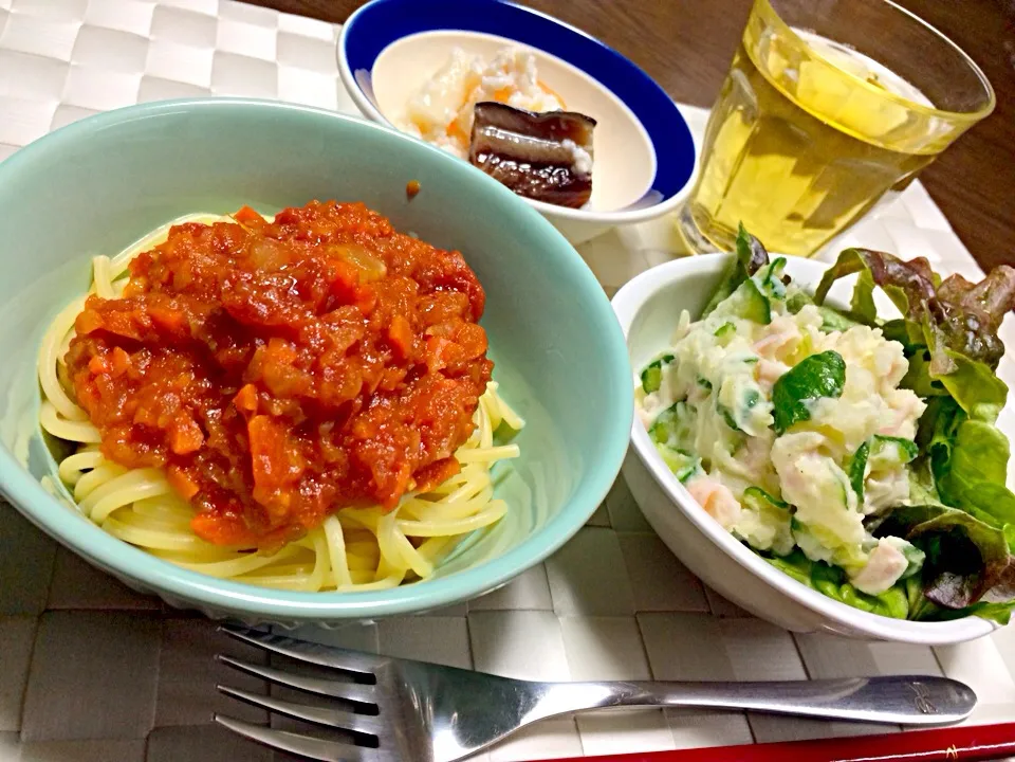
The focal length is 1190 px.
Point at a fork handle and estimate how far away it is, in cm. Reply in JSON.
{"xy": [787, 697], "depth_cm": 30.3}
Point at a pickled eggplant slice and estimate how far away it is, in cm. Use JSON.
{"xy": [535, 151], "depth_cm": 39.1}
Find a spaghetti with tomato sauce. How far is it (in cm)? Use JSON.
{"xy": [280, 392], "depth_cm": 26.4}
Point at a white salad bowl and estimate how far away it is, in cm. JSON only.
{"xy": [689, 521], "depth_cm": 29.9}
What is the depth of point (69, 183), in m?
0.28
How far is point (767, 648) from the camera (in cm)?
32.4
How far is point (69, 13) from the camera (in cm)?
40.7
